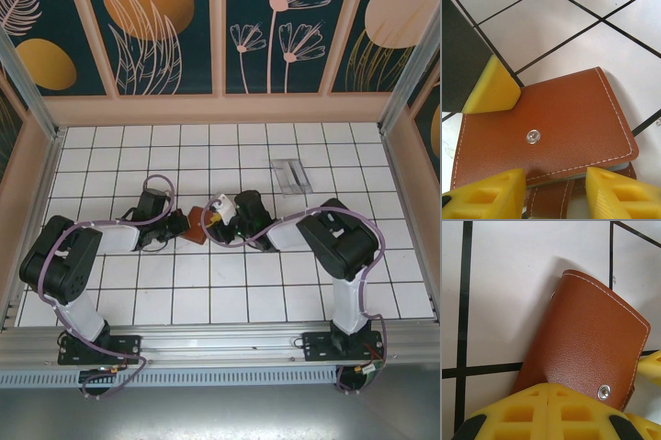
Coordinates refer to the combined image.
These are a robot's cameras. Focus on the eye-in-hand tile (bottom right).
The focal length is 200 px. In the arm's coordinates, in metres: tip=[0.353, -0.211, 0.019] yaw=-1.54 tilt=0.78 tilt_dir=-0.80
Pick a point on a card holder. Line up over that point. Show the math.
Card holder: at (591, 340)
Spot straight below the gripper: (531, 386)
Gap right in the image ≈ 0.022 m
Gap up in the image ≈ 0.024 m
Image right, in the arm's axes = (cos(yaw), sin(yaw)) = (cos(-1.54), sin(-1.54)) = (0.031, -1.000)
Image up, in the arm's axes = (-sin(yaw), cos(yaw)) = (1.000, 0.031)
Move = gap right · image right + gap up · image up = 0.022 · (0.031, -1.000) + 0.024 · (1.000, 0.031) = (0.025, -0.021) m
New position = tip + move = (0.353, -0.211) + (0.025, -0.021) = (0.378, -0.232) m
Distance to move = √(0.025² + (-0.021)²) = 0.033 m
Lined up to begin with (within 0.02 m)? 0.033 ≥ 0.02, so no
